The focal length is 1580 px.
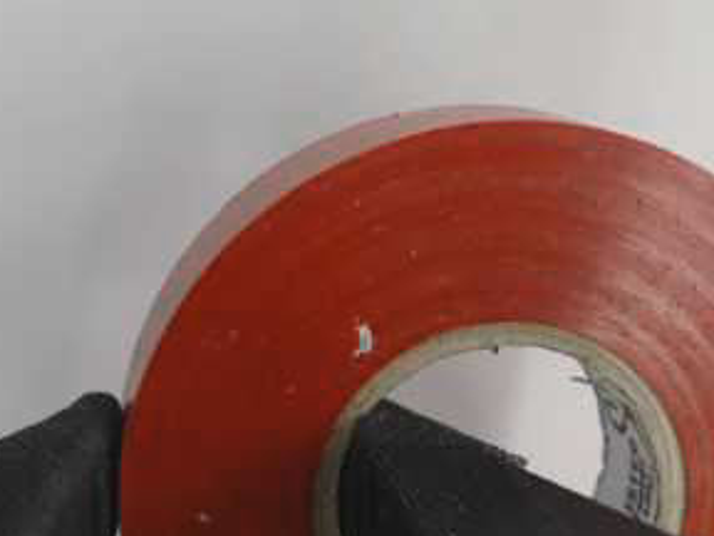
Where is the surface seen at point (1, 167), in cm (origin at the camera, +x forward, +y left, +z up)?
(21.2, 4.8, 1.4)

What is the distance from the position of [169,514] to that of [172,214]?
0.268 ft

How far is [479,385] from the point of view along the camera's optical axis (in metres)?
0.210

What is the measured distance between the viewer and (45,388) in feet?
0.691

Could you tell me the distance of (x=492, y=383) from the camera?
21.1 cm

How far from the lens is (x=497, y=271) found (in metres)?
0.136

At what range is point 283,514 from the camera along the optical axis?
13.8 centimetres

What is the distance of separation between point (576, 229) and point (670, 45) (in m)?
0.084

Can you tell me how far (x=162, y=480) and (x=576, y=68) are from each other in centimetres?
10.1

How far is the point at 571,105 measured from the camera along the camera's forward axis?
8.40 inches

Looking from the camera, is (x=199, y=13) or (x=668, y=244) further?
(x=199, y=13)

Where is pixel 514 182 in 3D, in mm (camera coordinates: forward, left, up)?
(135, -13, 7)

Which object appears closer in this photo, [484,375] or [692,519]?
[692,519]

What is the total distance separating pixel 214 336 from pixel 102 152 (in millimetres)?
84

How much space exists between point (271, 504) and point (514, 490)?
0.091 feet

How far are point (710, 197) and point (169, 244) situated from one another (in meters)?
0.092

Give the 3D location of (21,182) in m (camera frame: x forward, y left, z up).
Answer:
(0.212, 0.045, 0.012)

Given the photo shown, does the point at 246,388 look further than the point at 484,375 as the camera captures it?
No

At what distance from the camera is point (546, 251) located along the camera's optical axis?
13.6 centimetres

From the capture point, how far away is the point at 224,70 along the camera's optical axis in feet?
0.697

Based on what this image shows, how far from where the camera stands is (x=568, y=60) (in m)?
0.213
